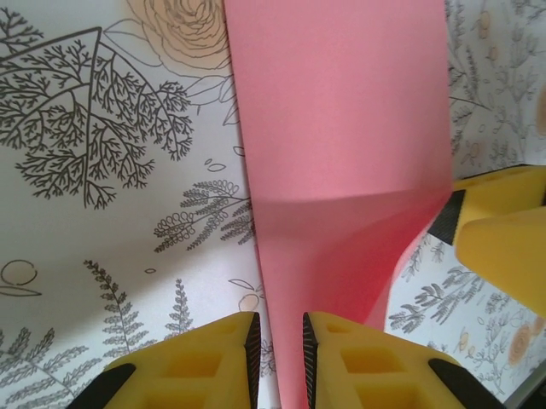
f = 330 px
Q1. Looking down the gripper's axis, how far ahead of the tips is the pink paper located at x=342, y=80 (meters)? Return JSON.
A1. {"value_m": 0.07}

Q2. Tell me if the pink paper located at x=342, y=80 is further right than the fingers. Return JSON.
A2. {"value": true}

